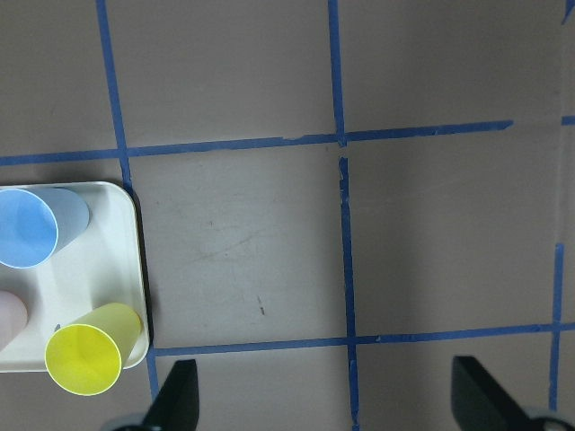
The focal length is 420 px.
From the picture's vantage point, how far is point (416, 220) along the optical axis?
0.468 m

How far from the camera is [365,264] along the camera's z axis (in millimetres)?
478

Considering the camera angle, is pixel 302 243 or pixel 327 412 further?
pixel 327 412

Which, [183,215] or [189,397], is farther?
[183,215]

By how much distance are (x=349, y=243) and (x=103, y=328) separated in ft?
0.894

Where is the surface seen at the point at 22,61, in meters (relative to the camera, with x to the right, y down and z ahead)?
(-0.285, -0.166, 0.441)

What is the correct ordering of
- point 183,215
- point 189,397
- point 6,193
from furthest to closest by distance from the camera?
point 183,215, point 6,193, point 189,397

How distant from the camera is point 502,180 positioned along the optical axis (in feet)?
1.507

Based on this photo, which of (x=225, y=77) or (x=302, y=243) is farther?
(x=302, y=243)

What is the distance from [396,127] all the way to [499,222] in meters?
0.160

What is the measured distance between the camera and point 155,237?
1.559 ft

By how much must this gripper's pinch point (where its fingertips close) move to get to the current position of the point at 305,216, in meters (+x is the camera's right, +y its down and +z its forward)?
(0.005, -0.058, 0.309)

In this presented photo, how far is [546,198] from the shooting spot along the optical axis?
1.518ft

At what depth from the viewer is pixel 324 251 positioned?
47.6cm

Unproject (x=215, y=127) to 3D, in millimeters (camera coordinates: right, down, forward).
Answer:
(-81, -97, 452)

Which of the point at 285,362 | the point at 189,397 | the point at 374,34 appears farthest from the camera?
the point at 285,362

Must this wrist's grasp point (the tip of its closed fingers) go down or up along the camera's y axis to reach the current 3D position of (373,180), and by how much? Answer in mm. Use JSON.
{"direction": "up", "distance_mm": 99}

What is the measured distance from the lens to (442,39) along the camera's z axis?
17.06 inches

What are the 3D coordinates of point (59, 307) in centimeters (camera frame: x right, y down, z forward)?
(-27.2, 10.7, 49.1)

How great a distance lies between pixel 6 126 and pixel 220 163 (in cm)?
23.7

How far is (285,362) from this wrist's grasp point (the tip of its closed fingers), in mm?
361

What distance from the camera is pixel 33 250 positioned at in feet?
1.405

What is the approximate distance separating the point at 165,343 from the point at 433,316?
319 mm

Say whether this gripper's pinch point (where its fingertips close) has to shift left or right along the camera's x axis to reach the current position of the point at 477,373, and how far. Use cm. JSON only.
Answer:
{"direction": "right", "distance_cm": 4.6}

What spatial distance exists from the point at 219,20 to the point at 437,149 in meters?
0.268

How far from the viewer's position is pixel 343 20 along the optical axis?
431 millimetres

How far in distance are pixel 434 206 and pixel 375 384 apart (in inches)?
8.90
